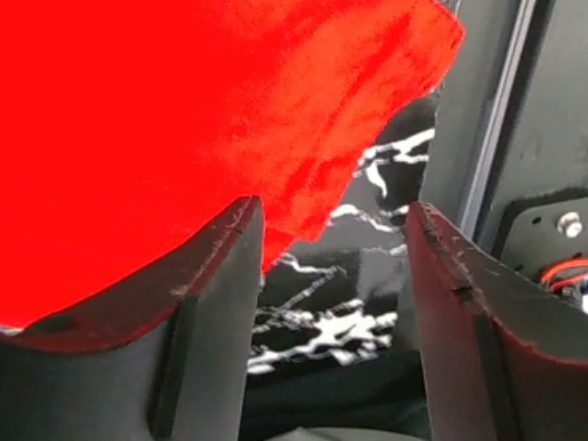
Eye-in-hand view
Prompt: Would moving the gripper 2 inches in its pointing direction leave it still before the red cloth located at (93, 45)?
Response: yes

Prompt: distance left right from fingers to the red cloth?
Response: left: 3.2 inches

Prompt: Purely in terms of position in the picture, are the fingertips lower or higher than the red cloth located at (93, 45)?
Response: lower

